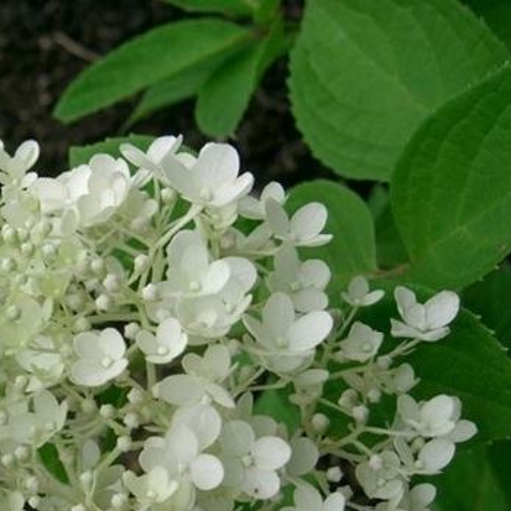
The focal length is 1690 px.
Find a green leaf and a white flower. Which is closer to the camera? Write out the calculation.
Green leaf: pixel (145, 63), depth: about 52.6 cm
White flower: pixel (208, 176), depth: about 38.8 cm
Compare the depths: 38.8 < 52.6
Answer: white flower
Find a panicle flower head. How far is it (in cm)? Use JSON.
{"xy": [22, 372], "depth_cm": 38.9}
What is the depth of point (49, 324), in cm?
38.5
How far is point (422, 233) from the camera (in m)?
0.424
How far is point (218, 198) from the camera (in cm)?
38.6
